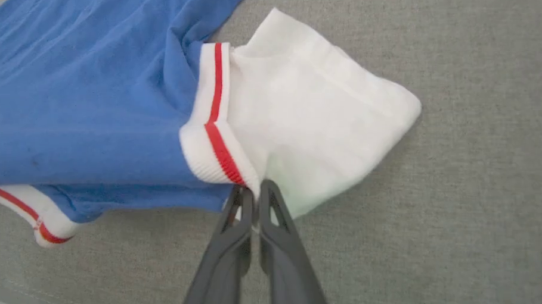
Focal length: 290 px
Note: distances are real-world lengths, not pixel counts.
- How much is the distance from the spot at (67, 269) to the spot at (470, 96)?
- 292 mm
- i need the depth for the spot at (333, 85)
- 173 mm
- The spot at (237, 37) closer than the spot at (470, 96)? (Y/N)
- N
- Guess how far the spot at (67, 269) is from the lens.
- 214 mm
